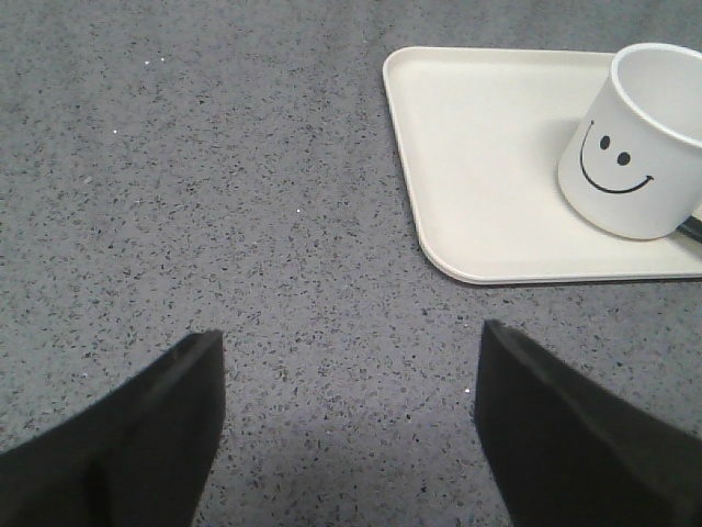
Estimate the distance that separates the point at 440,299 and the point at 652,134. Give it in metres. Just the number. 0.140
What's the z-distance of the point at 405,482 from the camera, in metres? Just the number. 0.249
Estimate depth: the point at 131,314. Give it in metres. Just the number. 0.282
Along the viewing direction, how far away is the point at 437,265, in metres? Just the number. 0.314
